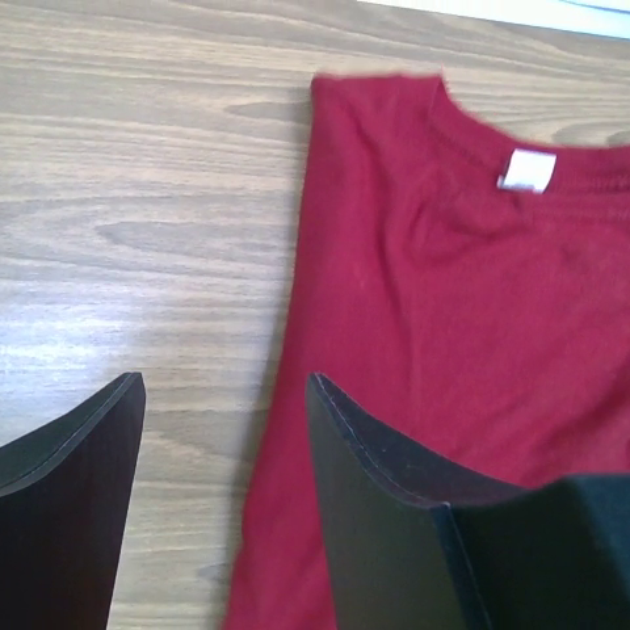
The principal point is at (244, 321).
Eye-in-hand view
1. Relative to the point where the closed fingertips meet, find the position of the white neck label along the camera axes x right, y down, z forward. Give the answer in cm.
(16.6, -10.4, 13.3)
